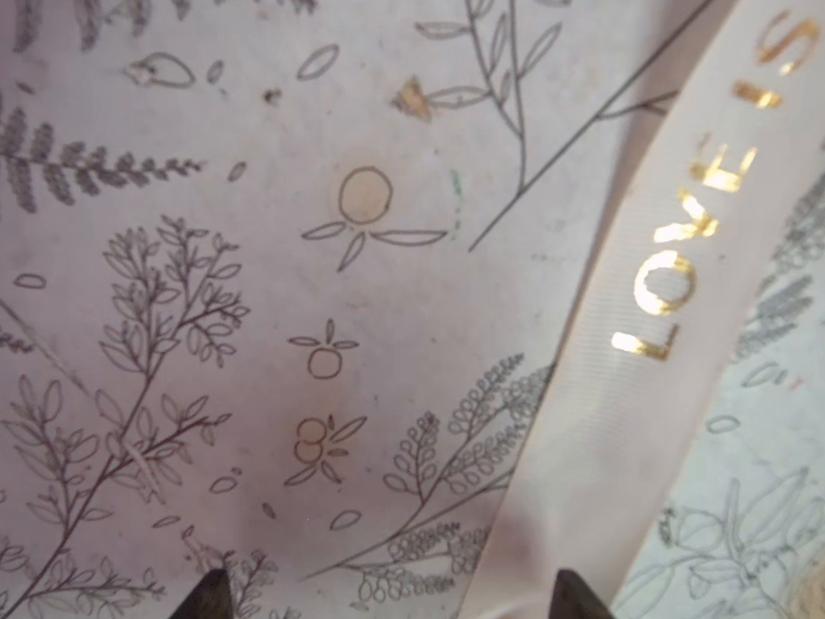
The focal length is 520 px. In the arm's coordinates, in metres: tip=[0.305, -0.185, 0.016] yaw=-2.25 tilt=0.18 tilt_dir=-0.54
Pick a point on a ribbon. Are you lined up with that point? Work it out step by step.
Ribbon: pixel (678, 262)
Going straight down, the gripper lands at: (390, 563)
Gap right in the image ≈ 0.047 m
Gap up in the image ≈ 0.057 m
Image right, in the arm's axes = (cos(yaw), sin(yaw)) = (cos(-2.25), sin(-2.25)) = (-0.628, -0.778)
Image up, in the arm's axes = (-sin(yaw), cos(yaw)) = (0.778, -0.628)
Move = gap right × image right + gap up × image up = 0.047 × (-0.628, -0.778) + 0.057 × (0.778, -0.628) = (0.015, -0.072) m
Target = tip + move = (0.305, -0.185) + (0.015, -0.072) = (0.320, -0.257) m
Length of the move = √(0.015² + (-0.072)²) = 0.074 m
Lined up (within 0.02 m)? 0.074 ≥ 0.02, so no
